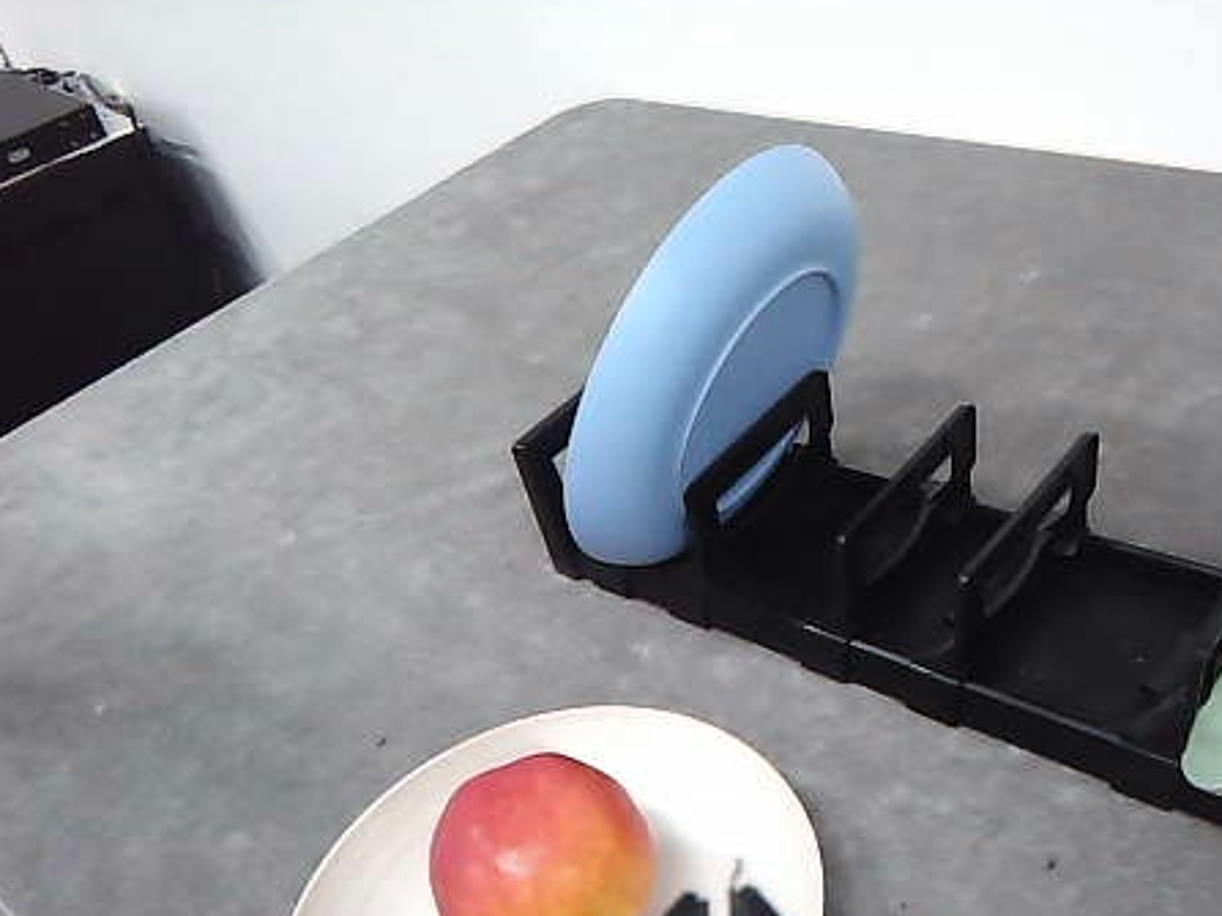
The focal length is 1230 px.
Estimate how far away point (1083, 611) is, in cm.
53.0
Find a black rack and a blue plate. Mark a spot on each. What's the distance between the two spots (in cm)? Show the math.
Black rack: at (1029, 627), depth ≈ 52.9 cm
Blue plate: at (736, 310), depth ≈ 48.0 cm
Gap across the image ≈ 17.6 cm
Depth gap = 52.9 - 48.0 = 4.9 cm
Straight-line distance = √(gap across the image² + depth gap²) = √(17.6² + 4.9²) = 18.3 cm
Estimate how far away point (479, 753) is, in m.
0.52
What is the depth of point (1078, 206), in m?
0.80
